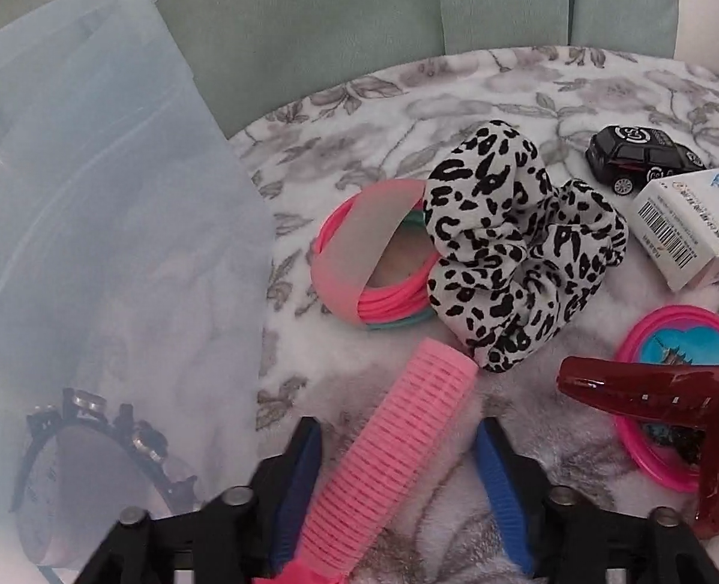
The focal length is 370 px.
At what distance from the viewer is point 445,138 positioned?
0.207 meters

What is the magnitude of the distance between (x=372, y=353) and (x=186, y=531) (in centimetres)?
9.7

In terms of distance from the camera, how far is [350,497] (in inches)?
3.73

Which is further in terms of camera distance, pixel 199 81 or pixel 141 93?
pixel 199 81

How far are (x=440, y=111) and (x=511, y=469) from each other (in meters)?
0.226

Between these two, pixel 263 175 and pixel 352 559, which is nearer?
pixel 352 559

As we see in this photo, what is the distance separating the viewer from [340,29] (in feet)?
0.782

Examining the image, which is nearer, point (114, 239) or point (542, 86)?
point (114, 239)

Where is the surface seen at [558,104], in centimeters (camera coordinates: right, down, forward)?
(12.8, -13.0, 19.8)

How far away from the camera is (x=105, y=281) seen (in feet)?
0.275

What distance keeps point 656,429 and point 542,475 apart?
5.2cm

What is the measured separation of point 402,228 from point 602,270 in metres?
0.075

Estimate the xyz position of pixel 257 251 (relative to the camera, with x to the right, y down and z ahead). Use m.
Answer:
(-0.052, -0.021, 0.183)

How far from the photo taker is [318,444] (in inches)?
4.40

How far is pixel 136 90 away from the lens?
0.094 m

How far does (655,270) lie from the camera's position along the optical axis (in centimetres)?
11.6

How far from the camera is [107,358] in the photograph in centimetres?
8.0

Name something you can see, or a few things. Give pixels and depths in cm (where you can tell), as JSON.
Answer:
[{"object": "pink round mirror", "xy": [680, 340]}, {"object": "leopard-print scrunchie", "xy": [518, 243], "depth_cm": 10.9}, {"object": "clear plastic container", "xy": [68, 231]}, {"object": "white box", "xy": [710, 225]}, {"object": "pink hair roller", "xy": [392, 472], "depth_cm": 9.7}]
